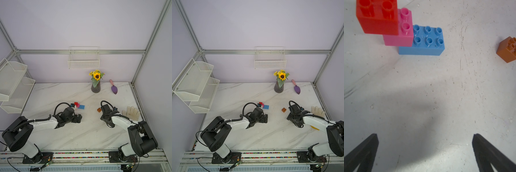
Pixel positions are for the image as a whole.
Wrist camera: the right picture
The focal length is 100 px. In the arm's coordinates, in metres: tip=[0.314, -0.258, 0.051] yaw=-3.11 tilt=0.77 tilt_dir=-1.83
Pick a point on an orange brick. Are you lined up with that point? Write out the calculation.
Orange brick: at (509, 49)
Where the gripper would land if lowered straight down: (419, 133)
Gap right in the picture ≈ 0.161 m
Gap up in the picture ≈ 0.129 m
Picture right, in the arm's axes = (cos(yaw), sin(yaw)) = (cos(-3.11), sin(-3.11)) = (-1.000, -0.032)
Picture up, in the arm's axes = (-sin(yaw), cos(yaw)) = (0.032, -1.000)
Move = gap right * picture right + gap up * picture up = 0.161 * (-1.000, -0.032) + 0.129 * (0.032, -1.000) = (-0.157, -0.134) m
Goal = tip + move = (0.314, -0.258) + (-0.157, -0.134) = (0.157, -0.392) m
Length of the move = sqrt((-0.157)^2 + (-0.134)^2) = 0.206 m
Lined up (within 0.02 m)? 0.206 >= 0.02, so no
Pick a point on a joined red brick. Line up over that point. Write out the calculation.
Joined red brick: at (377, 18)
Where the gripper would land if lowered straight down: (419, 133)
Gap right in the picture ≈ -0.050 m
Gap up in the picture ≈ 0.094 m
Picture right, in the arm's axes = (cos(yaw), sin(yaw)) = (cos(-3.11), sin(-3.11)) = (-1.000, -0.032)
Picture up, in the arm's axes = (-sin(yaw), cos(yaw)) = (0.032, -1.000)
Move = gap right * picture right + gap up * picture up = -0.050 * (-1.000, -0.032) + 0.094 * (0.032, -1.000) = (0.053, -0.092) m
Goal = tip + move = (0.314, -0.258) + (0.053, -0.092) = (0.367, -0.350) m
Length of the move = sqrt(0.053^2 + (-0.092)^2) = 0.106 m
Lined up before moving (within 0.02 m)? 0.106 >= 0.02, so no
